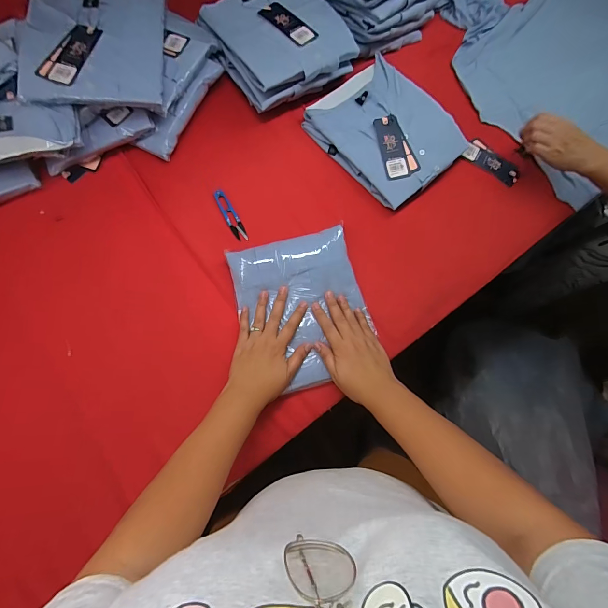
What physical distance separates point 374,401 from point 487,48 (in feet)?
2.59

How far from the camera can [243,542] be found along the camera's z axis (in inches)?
9.97

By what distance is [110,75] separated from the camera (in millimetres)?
537

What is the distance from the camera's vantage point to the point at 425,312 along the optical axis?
0.63 m

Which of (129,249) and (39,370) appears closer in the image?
(39,370)

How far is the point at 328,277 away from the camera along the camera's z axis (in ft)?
1.93

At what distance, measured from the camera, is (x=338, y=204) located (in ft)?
2.12

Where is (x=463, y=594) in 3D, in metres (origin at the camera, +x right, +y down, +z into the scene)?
(0.091, 0.166, 0.198)

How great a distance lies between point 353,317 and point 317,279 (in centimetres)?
8.8

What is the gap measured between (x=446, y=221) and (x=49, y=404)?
75.5 centimetres

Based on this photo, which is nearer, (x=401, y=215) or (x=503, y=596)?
(x=503, y=596)

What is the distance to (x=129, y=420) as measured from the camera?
53.9 centimetres

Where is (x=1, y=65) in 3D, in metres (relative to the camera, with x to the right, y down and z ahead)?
(-0.483, -0.381, 0.535)

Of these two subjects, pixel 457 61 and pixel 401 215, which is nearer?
pixel 401 215

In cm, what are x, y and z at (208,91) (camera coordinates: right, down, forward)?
(-18.5, -41.1, 65.4)

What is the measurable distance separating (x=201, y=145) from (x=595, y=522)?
114.8cm

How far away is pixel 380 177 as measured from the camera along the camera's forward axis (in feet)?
2.08

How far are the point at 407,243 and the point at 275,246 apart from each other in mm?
254

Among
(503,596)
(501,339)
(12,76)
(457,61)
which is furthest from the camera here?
(501,339)

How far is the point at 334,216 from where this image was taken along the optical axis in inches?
25.30

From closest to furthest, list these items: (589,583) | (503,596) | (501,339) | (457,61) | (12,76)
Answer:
(503,596) < (589,583) < (12,76) < (457,61) < (501,339)

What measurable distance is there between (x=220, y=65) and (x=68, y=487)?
2.505 ft

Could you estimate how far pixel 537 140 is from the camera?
0.61m
